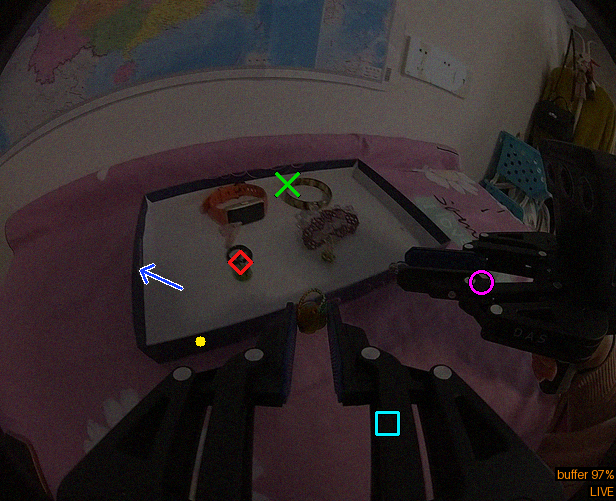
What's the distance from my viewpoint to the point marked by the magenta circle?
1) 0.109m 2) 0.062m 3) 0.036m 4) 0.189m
1
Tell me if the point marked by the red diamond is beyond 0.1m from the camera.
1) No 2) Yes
2
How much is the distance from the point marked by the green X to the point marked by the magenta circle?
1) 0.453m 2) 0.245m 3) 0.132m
2
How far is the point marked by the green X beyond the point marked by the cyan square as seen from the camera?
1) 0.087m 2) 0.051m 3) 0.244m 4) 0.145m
3
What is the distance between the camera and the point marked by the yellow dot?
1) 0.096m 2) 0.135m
2
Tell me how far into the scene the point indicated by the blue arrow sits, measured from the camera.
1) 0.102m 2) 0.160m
2
